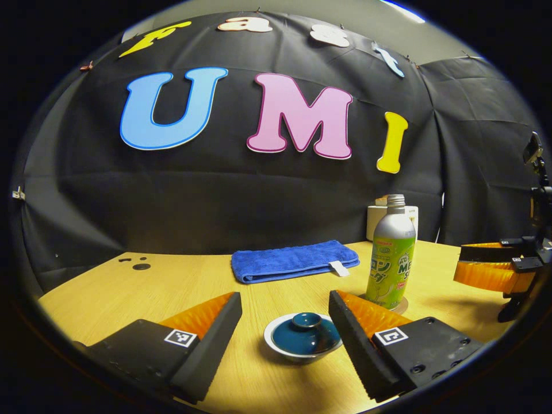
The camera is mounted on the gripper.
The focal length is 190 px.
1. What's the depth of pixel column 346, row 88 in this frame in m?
Approx. 0.509 metres
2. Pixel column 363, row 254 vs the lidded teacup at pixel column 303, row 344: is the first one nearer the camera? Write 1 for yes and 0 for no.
0
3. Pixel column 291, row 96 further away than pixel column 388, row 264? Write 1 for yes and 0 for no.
1
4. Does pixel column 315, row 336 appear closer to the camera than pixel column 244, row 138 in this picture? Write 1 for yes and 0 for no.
1
